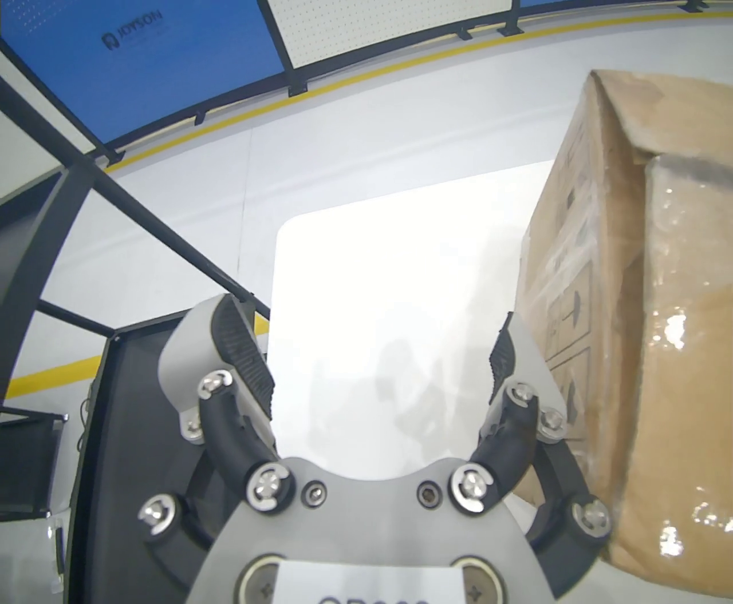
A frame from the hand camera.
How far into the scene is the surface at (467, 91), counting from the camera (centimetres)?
Roughly 147.1 cm from the viewpoint.
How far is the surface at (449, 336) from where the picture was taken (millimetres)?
Looks like 263 mm.
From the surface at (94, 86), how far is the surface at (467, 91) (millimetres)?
I get 2293 mm.
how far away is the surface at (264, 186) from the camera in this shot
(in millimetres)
About 1418 mm from the camera.
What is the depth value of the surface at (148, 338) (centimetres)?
Roughly 61.1 cm from the viewpoint.
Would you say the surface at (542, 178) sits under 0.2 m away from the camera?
no
